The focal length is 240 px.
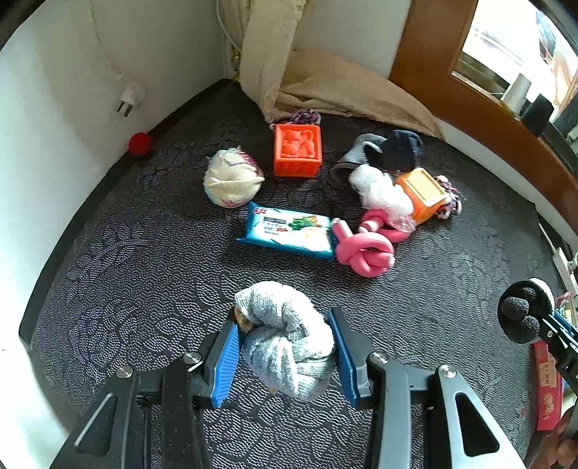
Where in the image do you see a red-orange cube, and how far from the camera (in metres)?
(298, 150), 0.259 metres

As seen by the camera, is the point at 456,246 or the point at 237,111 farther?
the point at 237,111

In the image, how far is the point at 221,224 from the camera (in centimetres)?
25.8

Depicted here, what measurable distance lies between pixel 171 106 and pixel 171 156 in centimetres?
15.8

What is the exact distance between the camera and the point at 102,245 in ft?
0.748

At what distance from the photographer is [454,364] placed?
0.186 meters

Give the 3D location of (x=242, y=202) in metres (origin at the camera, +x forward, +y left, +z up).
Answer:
(0.259, 0.052, 0.036)

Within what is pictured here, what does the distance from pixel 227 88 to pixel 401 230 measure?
1.543 ft

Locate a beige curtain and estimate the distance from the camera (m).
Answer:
(321, 87), 0.354 m

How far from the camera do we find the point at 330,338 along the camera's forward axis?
0.295ft

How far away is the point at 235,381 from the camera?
0.569ft

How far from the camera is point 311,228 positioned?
23.8 cm

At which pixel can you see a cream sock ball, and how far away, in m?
[233,180], 0.248 m

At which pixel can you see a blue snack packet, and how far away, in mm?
(289,232), 233 mm

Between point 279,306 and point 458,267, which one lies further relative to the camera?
point 458,267

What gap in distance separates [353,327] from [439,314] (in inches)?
4.38

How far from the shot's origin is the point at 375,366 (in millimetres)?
68

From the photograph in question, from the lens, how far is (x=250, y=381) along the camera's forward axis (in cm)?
17.5

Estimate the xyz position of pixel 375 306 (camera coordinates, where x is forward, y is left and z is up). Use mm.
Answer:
(221, -89, -73)

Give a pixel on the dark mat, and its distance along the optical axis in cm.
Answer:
(130,270), 21.7 cm

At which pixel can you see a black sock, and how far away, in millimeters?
(401, 150), 240 millimeters

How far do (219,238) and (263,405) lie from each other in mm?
176

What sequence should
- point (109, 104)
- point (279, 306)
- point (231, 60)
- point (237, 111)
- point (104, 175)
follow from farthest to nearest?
point (231, 60) → point (237, 111) → point (104, 175) → point (109, 104) → point (279, 306)
